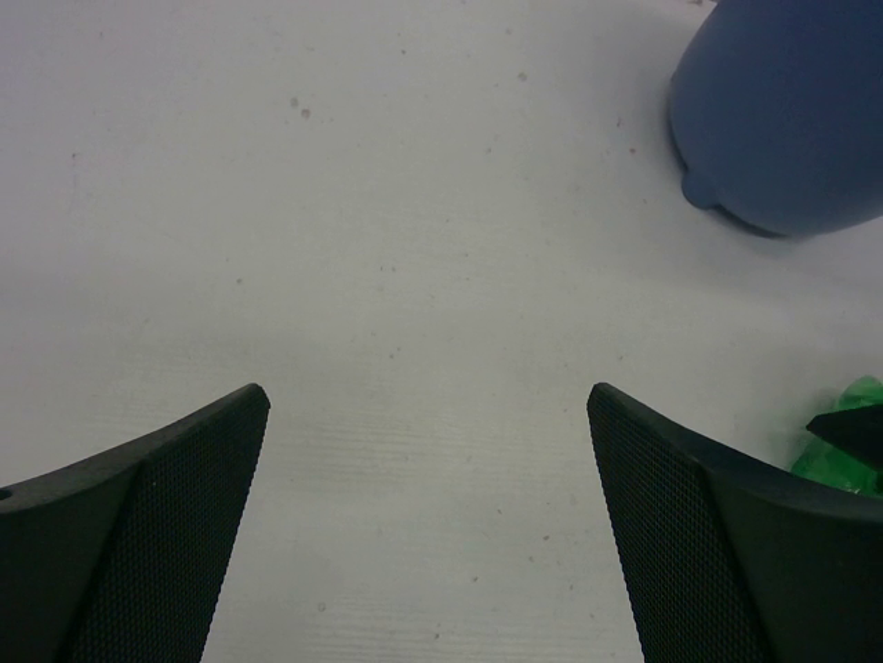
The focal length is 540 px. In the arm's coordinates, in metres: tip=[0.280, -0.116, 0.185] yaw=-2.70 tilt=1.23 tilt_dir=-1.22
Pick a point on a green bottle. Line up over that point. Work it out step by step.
Green bottle: pixel (849, 445)
Spot straight below the gripper: (354, 490)
Error right in the picture ~ 0.298 m
Error up in the picture ~ 0.027 m
Picture right, in the arm's axes = (cos(yaw), sin(yaw)) = (cos(-2.70), sin(-2.70)) = (-0.904, -0.427)
Picture up, in the arm's axes = (-sin(yaw), cos(yaw)) = (0.427, -0.904)
Move = error right * picture right + error up * picture up = 0.298 * (-0.904, -0.427) + 0.027 * (0.427, -0.904) = (-0.258, -0.152) m
Goal = tip + move = (0.280, -0.116) + (-0.258, -0.152) = (0.022, -0.268) m
Distance to move = sqrt((-0.258)**2 + (-0.152)**2) = 0.299 m
Already lined up (within 0.02 m)? 0.299 >= 0.02, so no
